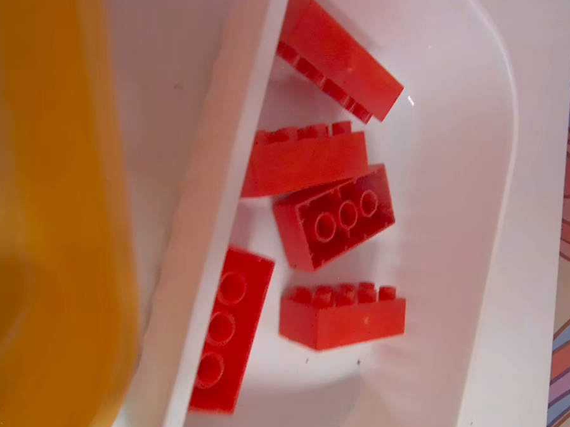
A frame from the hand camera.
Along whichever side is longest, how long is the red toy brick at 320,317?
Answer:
Around 6.9cm.
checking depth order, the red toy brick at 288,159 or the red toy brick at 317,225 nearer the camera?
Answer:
The red toy brick at 288,159.
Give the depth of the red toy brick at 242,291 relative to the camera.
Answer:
Around 17.9cm.
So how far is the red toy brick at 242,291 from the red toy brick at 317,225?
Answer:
Around 5.2cm.
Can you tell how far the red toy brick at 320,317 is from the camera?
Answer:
Around 19.8cm.
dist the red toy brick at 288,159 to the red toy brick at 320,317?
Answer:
Around 6.8cm.
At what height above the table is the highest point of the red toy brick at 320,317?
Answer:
Around 3.3cm.
